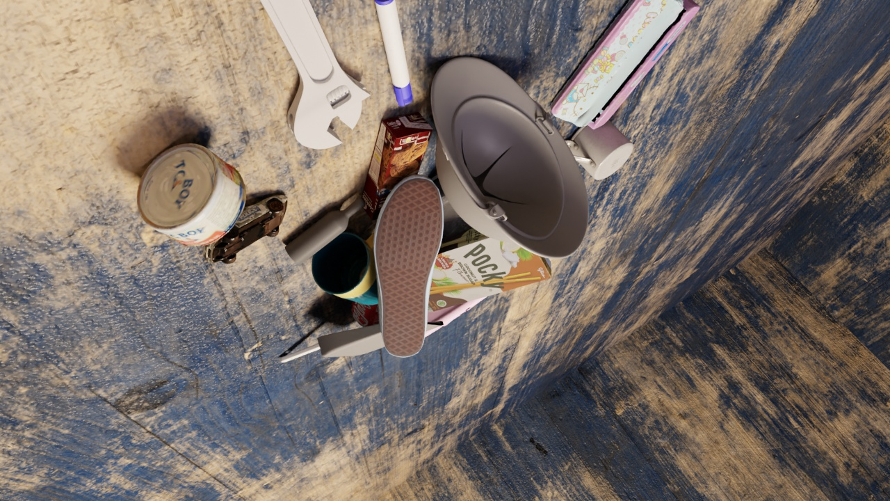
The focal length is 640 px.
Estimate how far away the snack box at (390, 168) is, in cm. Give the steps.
Edges: (403, 115), (375, 218)
True size ≈ 13.0 cm
Size in the image = √((403 − 375)² + (218 − 115)²) = 107 px
Depth = focal length × true size / size in the image = 640 × 13.0 / 107 = 77.8 cm
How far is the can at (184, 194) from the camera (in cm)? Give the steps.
Edges: (137, 194), (246, 194)
True size ≈ 9.8 cm
Size in the image = 246 − 137 = 109 px
Depth = focal length × true size / size in the image = 640 × 9.8 / 109 = 57.5 cm
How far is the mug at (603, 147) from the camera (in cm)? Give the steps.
Edges: (579, 128), (619, 168)
True size ≈ 9.1 cm
Size in the image = √((619 − 579)² + (168 − 128)²) = 57 px
Depth = focal length × true size / size in the image = 640 × 9.1 / 57 = 102.2 cm
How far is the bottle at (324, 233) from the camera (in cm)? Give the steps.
Edges: (290, 257), (362, 200)
True size ≈ 11.5 cm
Size in the image = √((362 − 290)² + (257 − 200)²) = 92 px
Depth = focal length × true size / size in the image = 640 × 11.5 / 92 = 80.0 cm
